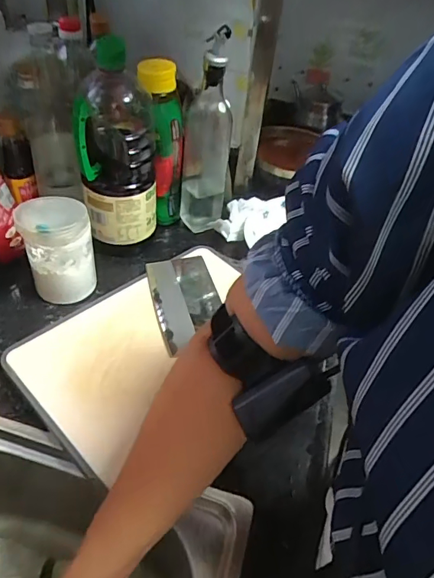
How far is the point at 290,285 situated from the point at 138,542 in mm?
244

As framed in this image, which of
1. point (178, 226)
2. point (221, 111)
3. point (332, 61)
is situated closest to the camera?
point (221, 111)

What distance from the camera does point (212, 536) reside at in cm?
46.1

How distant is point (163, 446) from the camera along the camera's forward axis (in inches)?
14.91

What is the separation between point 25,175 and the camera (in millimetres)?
673

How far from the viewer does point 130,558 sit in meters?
0.368

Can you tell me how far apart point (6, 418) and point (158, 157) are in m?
0.404

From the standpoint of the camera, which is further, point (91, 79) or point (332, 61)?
point (332, 61)

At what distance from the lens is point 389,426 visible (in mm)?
347

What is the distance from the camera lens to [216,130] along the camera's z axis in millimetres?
695

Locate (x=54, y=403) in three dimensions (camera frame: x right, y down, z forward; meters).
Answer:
(-0.174, 0.123, 0.499)

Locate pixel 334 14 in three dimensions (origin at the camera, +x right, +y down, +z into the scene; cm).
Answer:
(24.8, -57.9, 97.9)

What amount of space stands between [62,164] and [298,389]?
550mm

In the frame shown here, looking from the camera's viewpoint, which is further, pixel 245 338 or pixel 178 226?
pixel 178 226

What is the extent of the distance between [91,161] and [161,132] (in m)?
0.108

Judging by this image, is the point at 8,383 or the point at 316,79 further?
the point at 316,79

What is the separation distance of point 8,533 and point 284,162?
77.1 centimetres

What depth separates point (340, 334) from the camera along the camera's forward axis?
11.45 inches

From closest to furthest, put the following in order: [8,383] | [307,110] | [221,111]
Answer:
[8,383] → [221,111] → [307,110]

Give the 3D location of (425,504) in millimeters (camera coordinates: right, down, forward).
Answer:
(143, 148, 319)

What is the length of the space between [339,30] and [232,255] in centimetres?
62.7

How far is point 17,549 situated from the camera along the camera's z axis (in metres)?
0.583

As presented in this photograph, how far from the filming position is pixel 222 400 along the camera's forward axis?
38.1 cm
